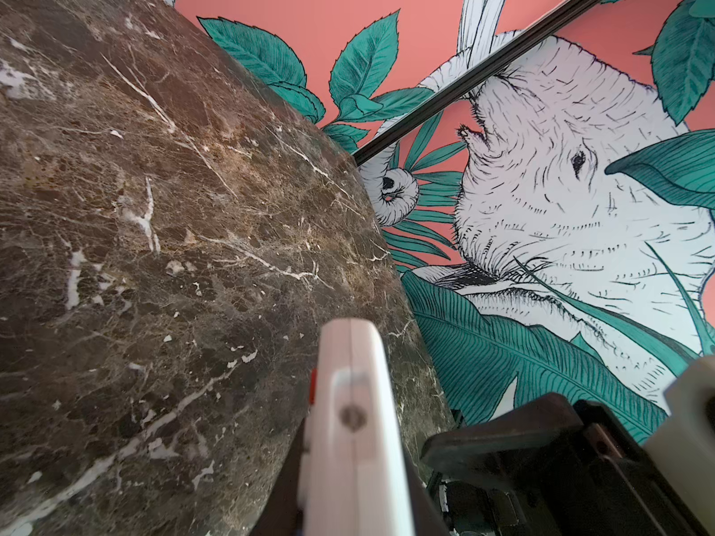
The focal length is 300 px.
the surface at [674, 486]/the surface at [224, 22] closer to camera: The surface at [674, 486]
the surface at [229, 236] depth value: 32.6 centimeters
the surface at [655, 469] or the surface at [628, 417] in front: The surface at [655, 469]
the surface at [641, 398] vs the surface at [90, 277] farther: The surface at [641, 398]
